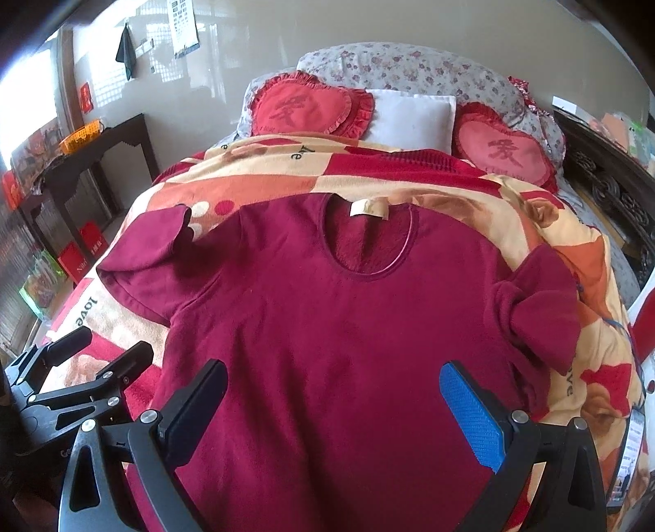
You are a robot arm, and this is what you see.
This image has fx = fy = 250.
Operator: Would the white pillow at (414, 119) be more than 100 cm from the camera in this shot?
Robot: No.
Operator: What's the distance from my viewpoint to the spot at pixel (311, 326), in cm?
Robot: 22.9 cm.
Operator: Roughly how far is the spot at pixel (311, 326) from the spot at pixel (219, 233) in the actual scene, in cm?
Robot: 18.9 cm.
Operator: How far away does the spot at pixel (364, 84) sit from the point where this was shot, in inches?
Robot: 25.8 in.
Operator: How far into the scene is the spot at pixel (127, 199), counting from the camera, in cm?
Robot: 158.9 cm.
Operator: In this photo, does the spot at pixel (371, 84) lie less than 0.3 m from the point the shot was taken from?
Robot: No.
